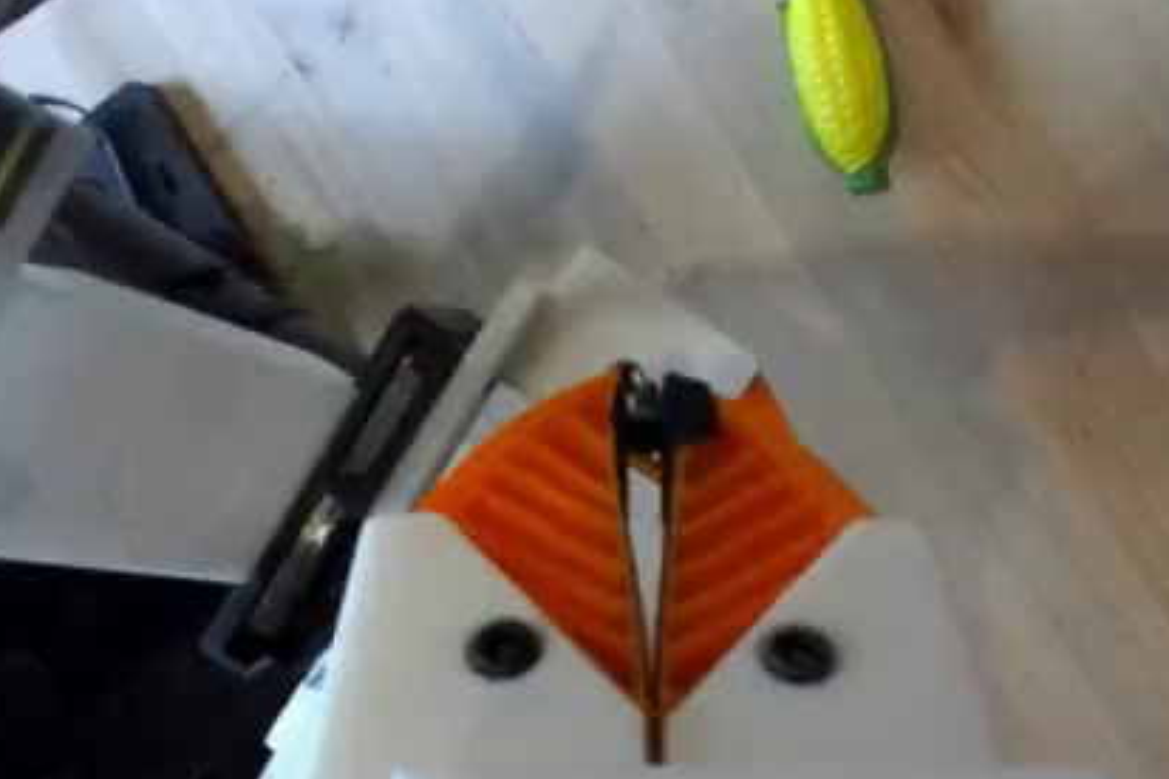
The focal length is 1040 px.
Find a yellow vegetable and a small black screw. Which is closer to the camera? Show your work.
Yellow vegetable: pixel (836, 58), depth ≈ 38.4 cm
Small black screw: pixel (663, 412), depth ≈ 17.9 cm
Comparison: 17.9 < 38.4
Closer to the camera: small black screw
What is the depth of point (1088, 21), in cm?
40.4
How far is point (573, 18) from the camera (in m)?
0.435
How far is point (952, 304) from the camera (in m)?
0.418
